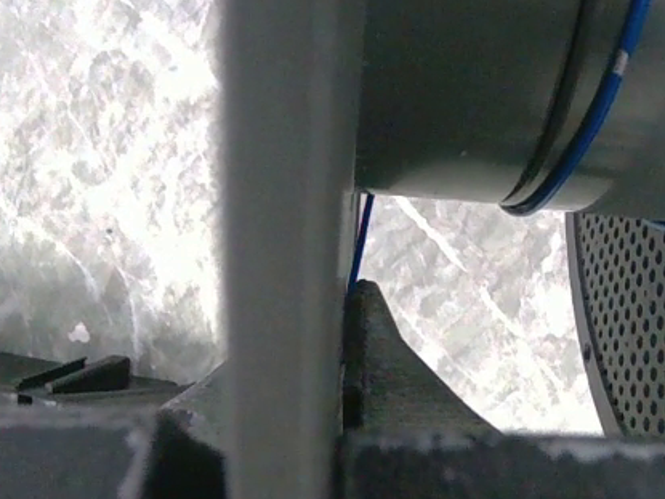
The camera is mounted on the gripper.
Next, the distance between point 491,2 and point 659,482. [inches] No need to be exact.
About 2 inches

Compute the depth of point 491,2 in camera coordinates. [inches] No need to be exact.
About 3 inches

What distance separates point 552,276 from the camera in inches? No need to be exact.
About 12 inches

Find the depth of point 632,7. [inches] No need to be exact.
About 3 inches

